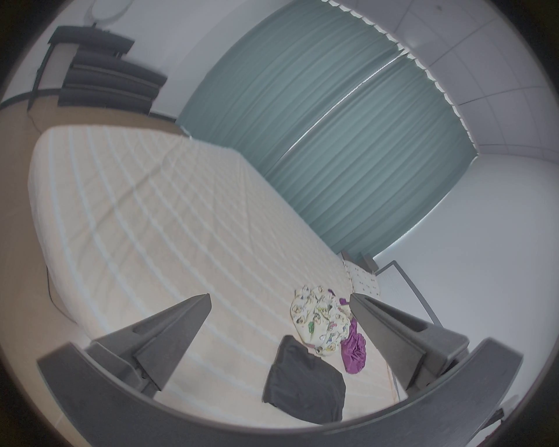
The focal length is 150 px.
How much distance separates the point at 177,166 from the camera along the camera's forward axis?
0.544 meters

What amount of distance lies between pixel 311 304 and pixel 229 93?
2246mm

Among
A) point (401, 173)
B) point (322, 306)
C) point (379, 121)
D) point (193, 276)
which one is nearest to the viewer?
point (193, 276)

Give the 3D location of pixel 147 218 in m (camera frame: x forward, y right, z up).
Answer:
(0.319, -0.340, 0.014)

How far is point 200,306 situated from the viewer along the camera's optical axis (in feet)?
0.254

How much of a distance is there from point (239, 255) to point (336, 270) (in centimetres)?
92.1

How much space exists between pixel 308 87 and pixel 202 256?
1884 millimetres

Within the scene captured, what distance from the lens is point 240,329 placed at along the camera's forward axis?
0.321 meters

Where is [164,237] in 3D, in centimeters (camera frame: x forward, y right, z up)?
(33.2, -28.9, -3.5)

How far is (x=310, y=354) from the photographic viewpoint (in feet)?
1.219

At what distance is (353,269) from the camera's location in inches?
51.98

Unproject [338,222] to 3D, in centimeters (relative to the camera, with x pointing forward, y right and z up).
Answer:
(170.9, 71.3, 0.8)

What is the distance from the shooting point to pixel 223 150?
108.7cm

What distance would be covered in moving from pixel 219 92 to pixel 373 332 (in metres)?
2.352

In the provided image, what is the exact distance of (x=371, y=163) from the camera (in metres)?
1.411

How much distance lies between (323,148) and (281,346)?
1.677 m

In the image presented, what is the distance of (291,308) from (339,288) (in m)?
0.594

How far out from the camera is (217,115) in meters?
1.579

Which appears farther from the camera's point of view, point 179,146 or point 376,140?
point 376,140

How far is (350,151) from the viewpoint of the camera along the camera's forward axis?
142.6cm

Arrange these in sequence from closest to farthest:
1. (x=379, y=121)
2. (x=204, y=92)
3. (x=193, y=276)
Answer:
(x=193, y=276) < (x=379, y=121) < (x=204, y=92)

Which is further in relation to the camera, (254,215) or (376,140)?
(376,140)

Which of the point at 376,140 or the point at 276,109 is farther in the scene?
the point at 276,109
